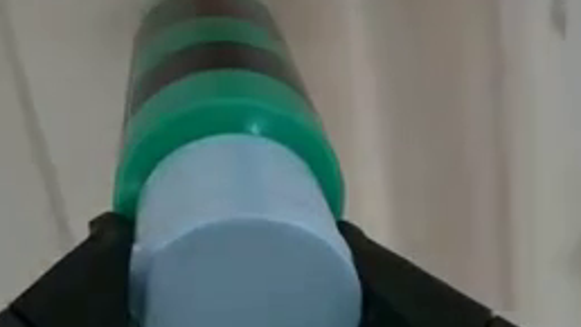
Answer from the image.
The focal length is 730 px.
Looking through the camera, the bottle at (217, 89) is about 10.5 cm away.
The distance from the camera to pixel (492, 68) is 20.4 cm.
Pixel (370, 107) is at a depth of 20.2 cm.
From where the picture was taken, pixel (174, 188) is about 9.0 cm away.
Of pixel (77, 301) and pixel (140, 172), the one sitting further away is pixel (140, 172).
In this image, the depth of pixel (167, 262) is roughly 8.2 cm.
